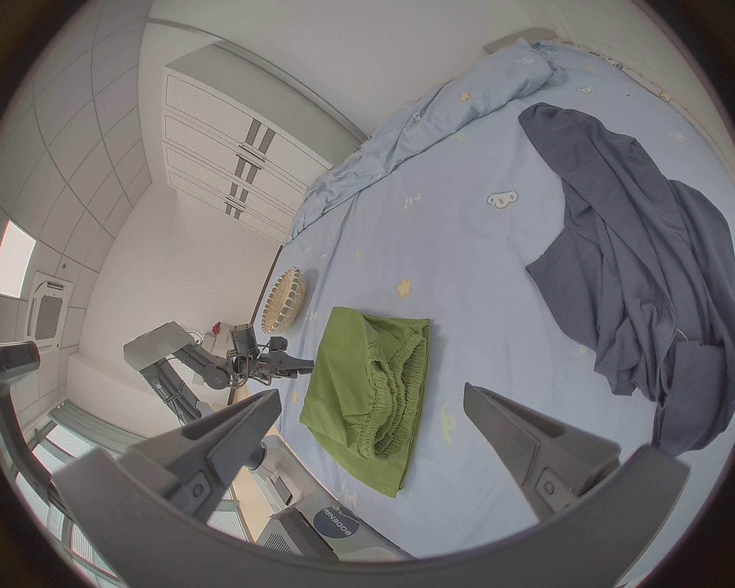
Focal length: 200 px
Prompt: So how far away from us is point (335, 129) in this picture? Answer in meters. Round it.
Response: I'd estimate 1.30 meters.

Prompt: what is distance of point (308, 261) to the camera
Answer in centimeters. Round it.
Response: Maybe 83 centimeters.

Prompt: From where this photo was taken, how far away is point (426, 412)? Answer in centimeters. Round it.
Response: I'd say 24 centimeters.

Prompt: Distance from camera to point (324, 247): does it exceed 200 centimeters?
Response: No.

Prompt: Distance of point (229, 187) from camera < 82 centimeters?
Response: No.

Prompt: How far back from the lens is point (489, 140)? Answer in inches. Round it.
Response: Roughly 13 inches from the viewpoint.

